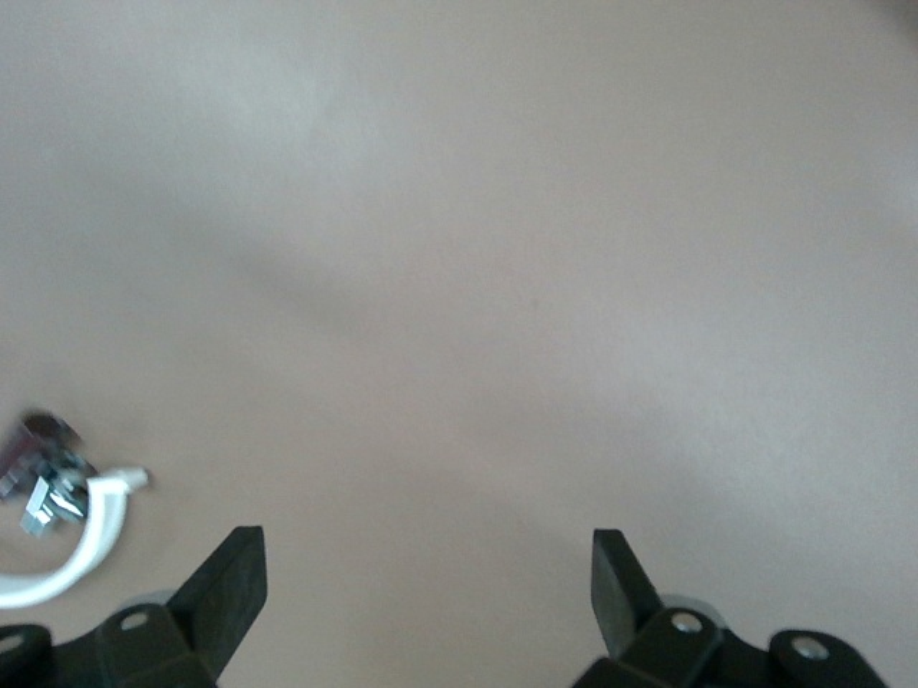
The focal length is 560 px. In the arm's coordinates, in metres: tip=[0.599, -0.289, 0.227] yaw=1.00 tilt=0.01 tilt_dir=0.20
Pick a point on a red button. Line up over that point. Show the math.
Red button: pixel (36, 459)
Spot straight below the gripper: (446, 407)
Error right in the image ≈ -0.284 m
Error up in the image ≈ -0.029 m
Image right, in the arm's axes = (cos(yaw), sin(yaw)) = (cos(1.00), sin(1.00)) = (0.540, 0.841)
Image up, in the arm's axes = (-sin(yaw), cos(yaw)) = (-0.841, 0.540)
Move = error right * image right + error up * image up = -0.284 * (0.540, 0.841) + (-0.029) * (-0.841, 0.540) = (-0.129, -0.255) m
New position = tip + move = (0.599, -0.289) + (-0.129, -0.255) = (0.470, -0.544) m
Length of the move = sqrt((-0.129)^2 + (-0.255)^2) = 0.286 m
Lined up already (within 0.02 m)? 0.286 >= 0.02, so no
